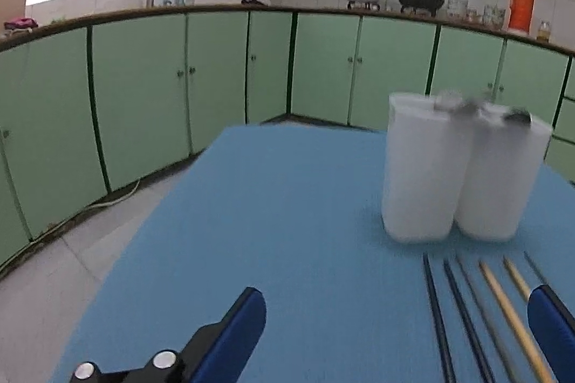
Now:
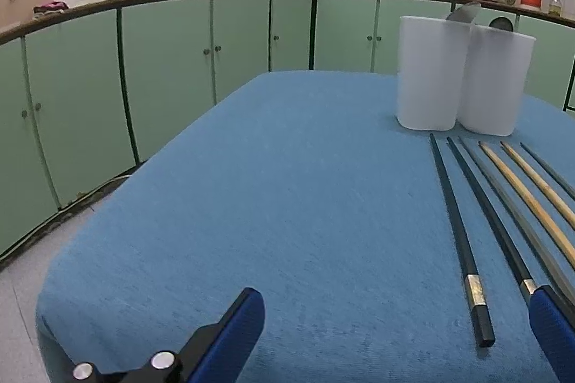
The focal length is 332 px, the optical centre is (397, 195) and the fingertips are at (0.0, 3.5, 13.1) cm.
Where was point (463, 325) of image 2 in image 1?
out of view
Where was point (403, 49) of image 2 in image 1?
[395, 139]
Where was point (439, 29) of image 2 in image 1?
[441, 127]
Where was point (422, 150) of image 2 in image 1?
[414, 286]
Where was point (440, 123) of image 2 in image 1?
[434, 230]
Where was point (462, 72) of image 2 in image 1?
[464, 171]
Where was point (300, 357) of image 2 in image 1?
out of view
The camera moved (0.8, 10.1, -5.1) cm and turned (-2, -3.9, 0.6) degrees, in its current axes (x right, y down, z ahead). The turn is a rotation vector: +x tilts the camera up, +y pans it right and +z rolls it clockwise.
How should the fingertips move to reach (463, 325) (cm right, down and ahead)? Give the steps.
Match in image 1: out of view, so can't triangulate
Depth ≈ 14.2 cm
Right of the camera ≈ 3.0 cm
Down from the camera ≈ 5.9 cm
From the fingertips = (right, down, depth) - fingertips = (3.0, 5.9, 14.2) - (0.0, 3.5, 13.1) = (3.0, 2.4, 1.1) cm
Between the fingers? no
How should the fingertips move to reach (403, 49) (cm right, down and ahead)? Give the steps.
Match in image 1: (395, 139)
Lens distortion: too large to triangulate
Depth ≈ 32.0 cm
Right of the camera ≈ 0.7 cm
Down from the camera ≈ -15.2 cm
From the fingertips = (right, down, depth) - fingertips = (0.7, -15.2, 32.0) - (0.0, 3.5, 13.1) = (0.7, -18.7, 18.9) cm
Between the fingers? no
